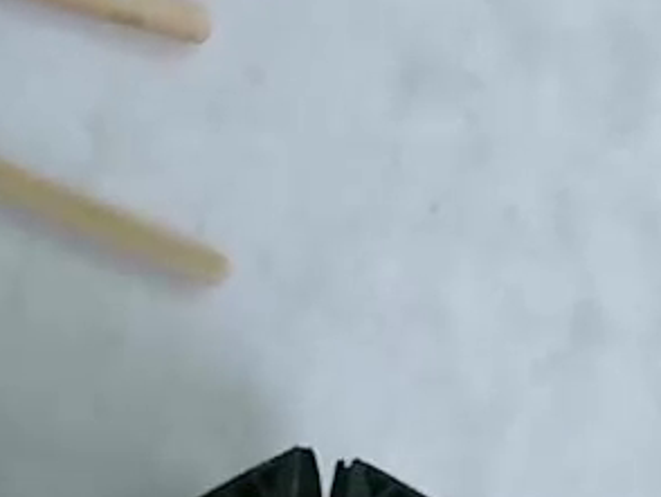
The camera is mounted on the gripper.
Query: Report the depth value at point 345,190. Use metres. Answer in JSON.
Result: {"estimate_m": 0.170}
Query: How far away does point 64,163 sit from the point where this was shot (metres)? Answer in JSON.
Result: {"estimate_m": 0.160}
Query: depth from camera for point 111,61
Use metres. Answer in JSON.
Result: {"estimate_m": 0.164}
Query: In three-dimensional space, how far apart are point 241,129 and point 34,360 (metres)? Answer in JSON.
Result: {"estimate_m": 0.049}
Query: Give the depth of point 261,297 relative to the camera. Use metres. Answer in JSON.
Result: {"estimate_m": 0.164}
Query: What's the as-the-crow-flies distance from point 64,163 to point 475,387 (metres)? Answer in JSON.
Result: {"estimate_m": 0.075}
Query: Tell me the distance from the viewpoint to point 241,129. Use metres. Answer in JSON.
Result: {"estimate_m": 0.167}
